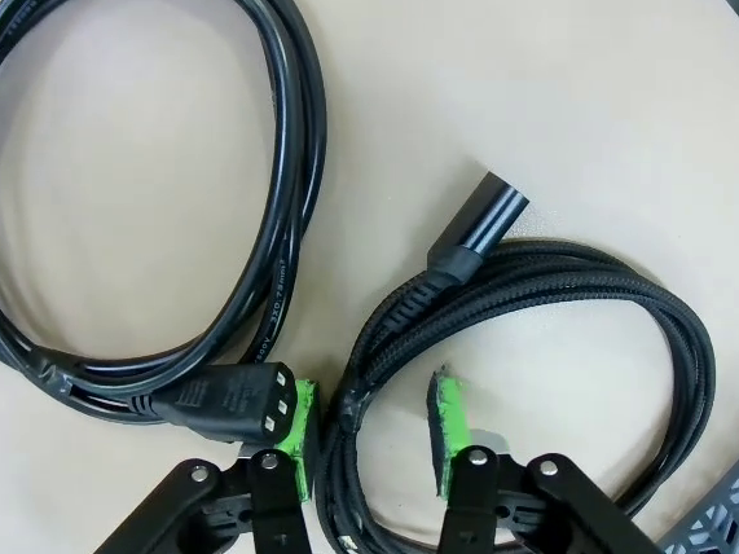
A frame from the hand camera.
From the lens, the spot at [659, 135] is about 135 mm away.
Along the camera's viewing axis, the spot at [527, 519] is 94 mm out.
In the comparison between the spot at [52, 110] and the spot at [35, 317], the closer to the camera is the spot at [52, 110].
The depth of the spot at [124, 168] is 133 mm.
From the look of it, the spot at [418, 110] is 131 mm from the camera.
The real-world distance between the spot at [418, 110] and the spot at [527, 519] is approximately 114 mm.
The vector from the spot at [674, 0] to the spot at [124, 168] has a length of 195 mm.
The estimated distance from the spot at [52, 110] to the spot at [35, 317] is 78 mm.
